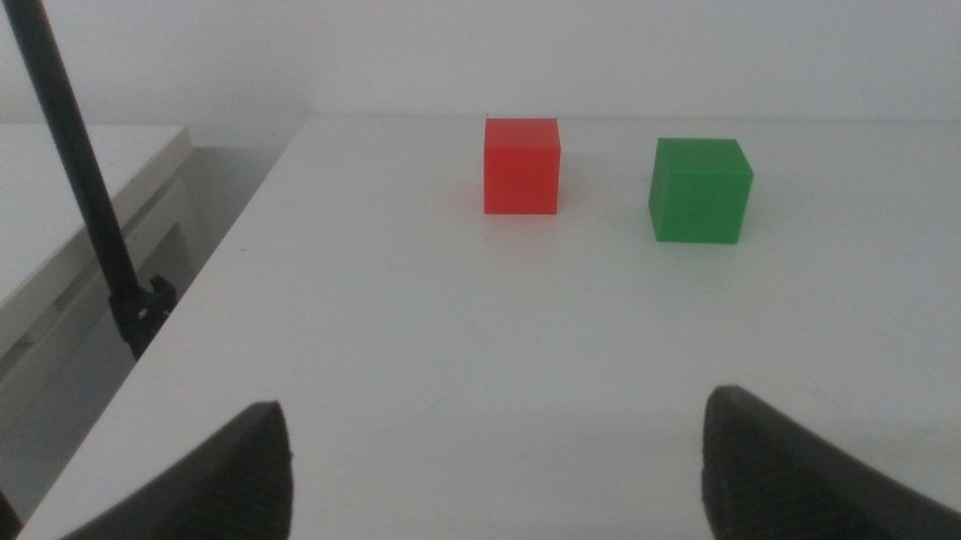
If I put my fingers on the right side of the red cube at (x=523, y=165), from the camera's view, are they between the red cube at (x=523, y=165) and the green cube at (x=701, y=189)?
Answer: Yes
After a horizontal flip of the picture, would the thin black pole at (x=83, y=195) sit further to the right or left than the green cube at (x=701, y=189)?
Answer: Right
The arm nudges the red cube at (x=523, y=165) directly toward the thin black pole at (x=83, y=195). In which image direction does the red cube at (x=523, y=165) move, right or left?
Answer: Left
